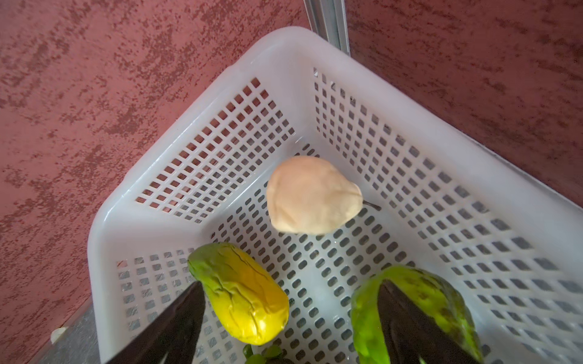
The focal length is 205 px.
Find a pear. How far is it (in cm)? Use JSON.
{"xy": [312, 196], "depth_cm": 16.8}
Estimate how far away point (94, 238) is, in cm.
18.8
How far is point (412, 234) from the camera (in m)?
0.18
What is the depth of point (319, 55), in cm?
15.2
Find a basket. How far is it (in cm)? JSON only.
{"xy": [283, 50], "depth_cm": 17.2}
